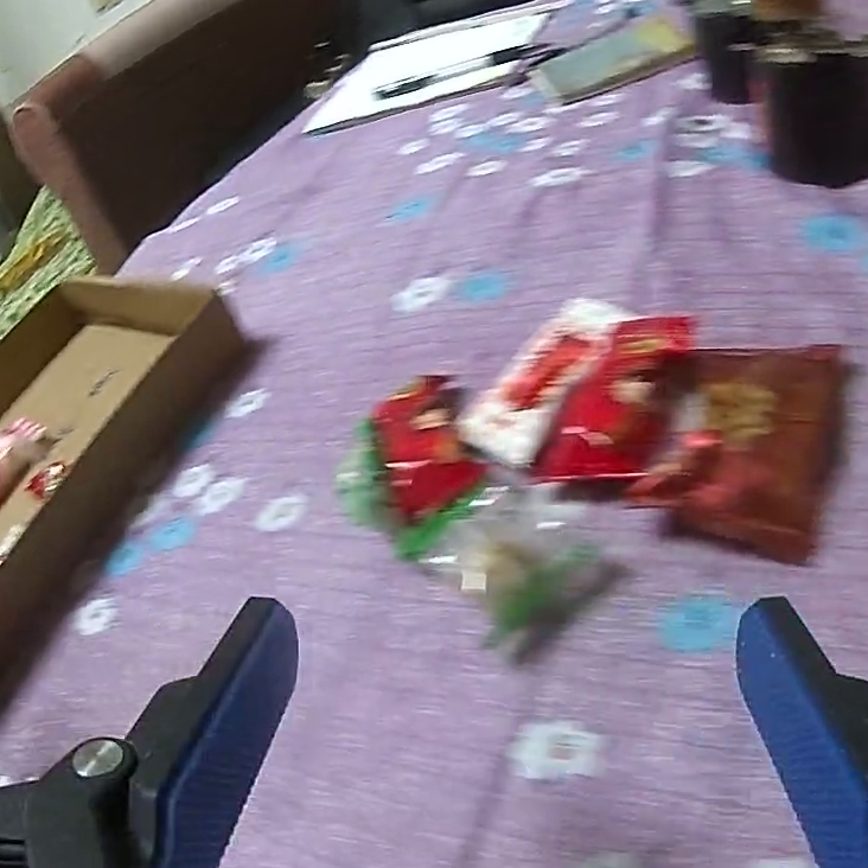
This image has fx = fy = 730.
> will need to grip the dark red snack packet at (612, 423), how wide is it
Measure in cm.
3.0 centimetres
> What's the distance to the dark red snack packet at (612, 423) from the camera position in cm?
21.1 centimetres
